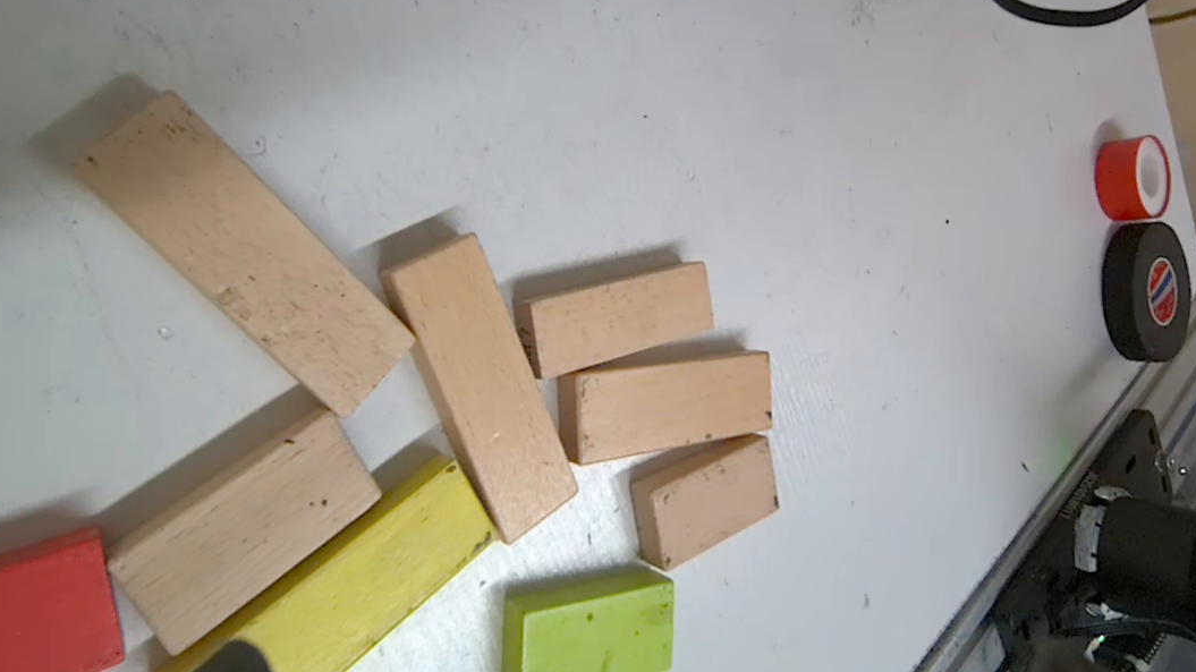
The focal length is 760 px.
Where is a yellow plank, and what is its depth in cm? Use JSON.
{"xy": [327, 612], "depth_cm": 20.8}
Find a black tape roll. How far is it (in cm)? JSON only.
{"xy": [1143, 268], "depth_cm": 48.3}
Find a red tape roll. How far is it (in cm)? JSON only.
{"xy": [1135, 159], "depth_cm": 47.7}
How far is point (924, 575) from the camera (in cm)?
37.4
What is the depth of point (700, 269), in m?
0.286
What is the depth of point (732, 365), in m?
0.292
